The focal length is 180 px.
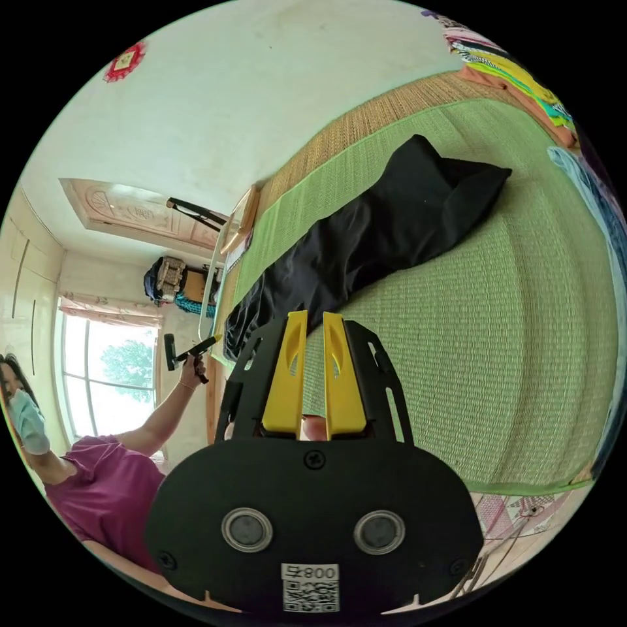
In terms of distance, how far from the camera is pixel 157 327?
2.35 metres

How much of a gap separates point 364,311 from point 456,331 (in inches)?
5.93

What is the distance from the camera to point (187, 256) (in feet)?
6.01

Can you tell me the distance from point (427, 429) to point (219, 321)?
41.81 inches

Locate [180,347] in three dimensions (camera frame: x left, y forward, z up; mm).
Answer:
(2344, 2642, -521)

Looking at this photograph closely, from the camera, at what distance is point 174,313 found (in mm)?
2552

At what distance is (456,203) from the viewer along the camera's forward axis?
0.19m

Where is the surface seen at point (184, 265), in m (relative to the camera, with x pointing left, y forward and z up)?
(1.660, 1.913, 0.654)

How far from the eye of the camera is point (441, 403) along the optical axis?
191 mm

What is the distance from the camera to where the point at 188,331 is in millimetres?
2741

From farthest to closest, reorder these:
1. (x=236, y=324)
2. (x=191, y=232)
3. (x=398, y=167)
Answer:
(x=191, y=232) > (x=236, y=324) > (x=398, y=167)

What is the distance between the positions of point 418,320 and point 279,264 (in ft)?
1.39

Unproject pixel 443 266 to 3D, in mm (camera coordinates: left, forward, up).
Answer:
(-179, 217, 71)

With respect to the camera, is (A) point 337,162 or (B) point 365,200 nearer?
(B) point 365,200

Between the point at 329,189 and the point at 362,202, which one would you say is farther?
the point at 329,189

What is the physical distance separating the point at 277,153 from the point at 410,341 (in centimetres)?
95.2

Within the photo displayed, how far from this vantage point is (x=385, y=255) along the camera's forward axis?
0.28 m

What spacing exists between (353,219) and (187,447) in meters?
4.26

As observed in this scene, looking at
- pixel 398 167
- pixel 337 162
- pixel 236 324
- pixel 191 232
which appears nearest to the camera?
pixel 398 167

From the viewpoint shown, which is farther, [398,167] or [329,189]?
[329,189]

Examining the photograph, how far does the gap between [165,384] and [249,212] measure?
3298 mm

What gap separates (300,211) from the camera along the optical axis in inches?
20.46

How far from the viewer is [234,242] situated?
88.2cm
